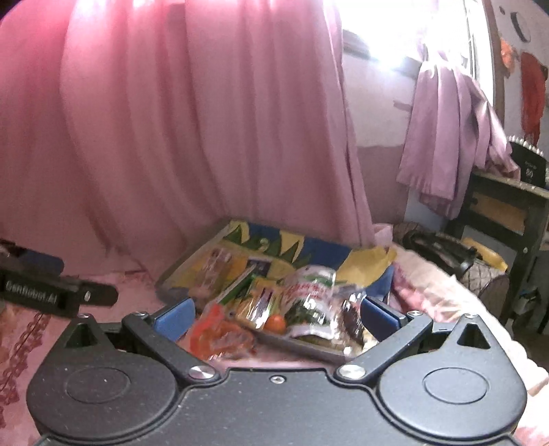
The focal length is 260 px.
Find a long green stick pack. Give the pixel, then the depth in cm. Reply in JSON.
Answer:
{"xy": [236, 290], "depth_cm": 37.7}

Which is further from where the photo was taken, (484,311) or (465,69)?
(465,69)

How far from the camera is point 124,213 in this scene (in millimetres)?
445

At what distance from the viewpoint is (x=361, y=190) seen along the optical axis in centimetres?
46.7

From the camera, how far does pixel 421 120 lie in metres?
0.590

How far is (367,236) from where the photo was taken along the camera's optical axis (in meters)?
0.481

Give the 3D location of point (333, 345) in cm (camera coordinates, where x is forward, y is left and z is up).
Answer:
(30.0, -7.0, -13.9)

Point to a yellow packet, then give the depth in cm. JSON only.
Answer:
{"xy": [260, 302], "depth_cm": 37.4}

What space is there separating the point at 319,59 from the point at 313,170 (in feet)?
0.730

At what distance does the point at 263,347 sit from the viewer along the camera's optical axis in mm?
318

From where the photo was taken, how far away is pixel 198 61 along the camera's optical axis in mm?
405

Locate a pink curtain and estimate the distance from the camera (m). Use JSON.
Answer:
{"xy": [206, 120], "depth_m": 0.457}

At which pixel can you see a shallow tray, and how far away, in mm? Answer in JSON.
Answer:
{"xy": [177, 277], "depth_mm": 427}

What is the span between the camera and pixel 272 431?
3.9 centimetres

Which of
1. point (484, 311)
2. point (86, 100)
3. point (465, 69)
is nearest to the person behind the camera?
point (484, 311)

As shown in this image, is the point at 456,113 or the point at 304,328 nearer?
the point at 304,328

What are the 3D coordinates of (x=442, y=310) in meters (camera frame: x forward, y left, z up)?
(0.328, -0.257, -0.116)

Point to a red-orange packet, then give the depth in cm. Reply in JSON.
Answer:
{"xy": [219, 328], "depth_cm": 26.5}

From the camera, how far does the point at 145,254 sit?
18.98 inches

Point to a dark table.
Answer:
(507, 192)

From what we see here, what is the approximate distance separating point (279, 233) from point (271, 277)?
4.62 inches

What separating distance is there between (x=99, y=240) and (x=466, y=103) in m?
1.024

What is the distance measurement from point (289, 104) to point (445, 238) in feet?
1.572
